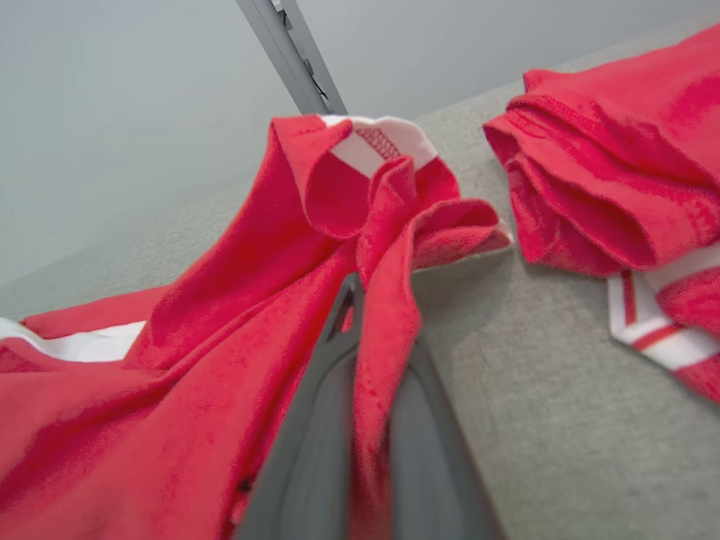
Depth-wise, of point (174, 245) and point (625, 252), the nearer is point (625, 252).
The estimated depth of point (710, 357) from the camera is 3.7 inches.
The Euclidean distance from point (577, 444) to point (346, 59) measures 21.0 inches.
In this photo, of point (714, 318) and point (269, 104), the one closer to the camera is point (714, 318).
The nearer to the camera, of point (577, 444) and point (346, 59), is point (577, 444).
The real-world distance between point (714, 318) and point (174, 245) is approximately 11.8 inches.
